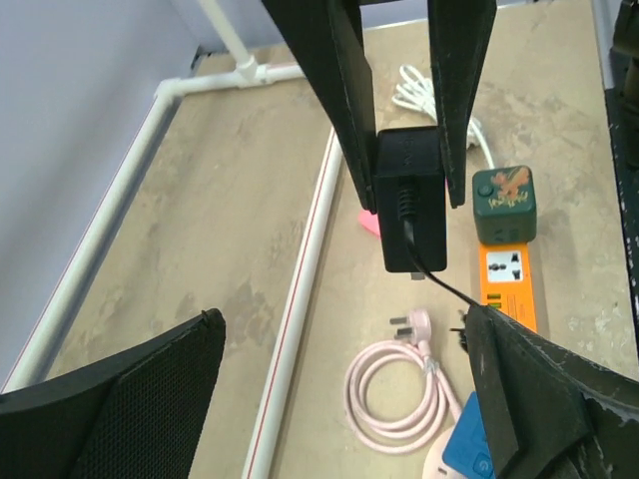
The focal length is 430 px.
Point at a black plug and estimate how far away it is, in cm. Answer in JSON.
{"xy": [407, 174], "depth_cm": 13.8}
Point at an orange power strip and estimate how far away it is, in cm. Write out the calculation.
Location: (504, 259)
Edges: (481, 289), (532, 286)
Apparent size = √((532 - 481)² + (289 - 286)²) = 51 px
Real size ≈ 4.8 cm
Depth = focal length × real size / apparent size = 430 × 4.8 / 51 = 40.5 cm
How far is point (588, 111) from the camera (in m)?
0.532
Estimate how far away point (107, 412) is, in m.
0.077
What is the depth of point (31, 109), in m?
0.594
